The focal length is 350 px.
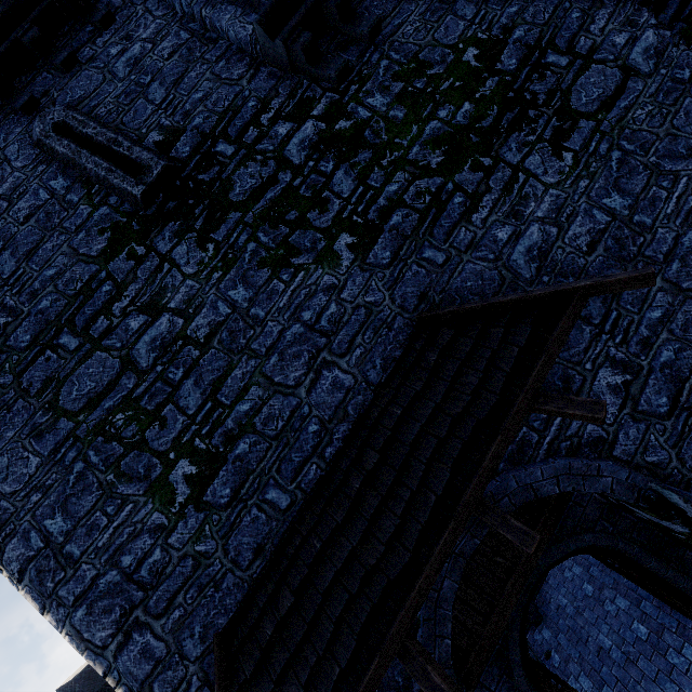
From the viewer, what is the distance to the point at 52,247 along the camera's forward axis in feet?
16.8

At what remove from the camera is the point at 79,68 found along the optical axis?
19.3 ft

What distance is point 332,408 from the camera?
4.15m

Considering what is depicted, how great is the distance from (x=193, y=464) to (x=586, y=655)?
25.8 feet

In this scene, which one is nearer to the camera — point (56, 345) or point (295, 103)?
point (56, 345)

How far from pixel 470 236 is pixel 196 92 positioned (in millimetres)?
4883

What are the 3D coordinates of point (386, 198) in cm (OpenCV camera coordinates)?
(55, -201, 471)

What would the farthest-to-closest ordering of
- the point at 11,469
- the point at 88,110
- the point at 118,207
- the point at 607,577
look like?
the point at 607,577, the point at 88,110, the point at 118,207, the point at 11,469

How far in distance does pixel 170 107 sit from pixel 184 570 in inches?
259

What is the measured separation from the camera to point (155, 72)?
224 inches

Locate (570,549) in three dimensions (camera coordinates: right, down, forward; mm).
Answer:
(2675, 2430, 4125)

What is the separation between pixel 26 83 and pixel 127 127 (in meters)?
2.31

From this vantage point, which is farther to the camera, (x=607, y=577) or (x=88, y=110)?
(x=607, y=577)

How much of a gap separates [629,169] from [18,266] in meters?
8.55

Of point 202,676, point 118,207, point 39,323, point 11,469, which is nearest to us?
point 202,676

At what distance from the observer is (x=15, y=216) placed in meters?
5.30

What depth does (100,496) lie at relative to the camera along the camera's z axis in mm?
4191

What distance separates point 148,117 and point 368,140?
3.55 m

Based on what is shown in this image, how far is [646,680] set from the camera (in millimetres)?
5211

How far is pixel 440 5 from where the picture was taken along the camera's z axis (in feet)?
17.7

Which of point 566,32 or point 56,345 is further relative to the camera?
point 566,32

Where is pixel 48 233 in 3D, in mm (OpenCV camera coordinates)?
(-4453, -1689, 5172)

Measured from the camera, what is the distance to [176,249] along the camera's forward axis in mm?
4875
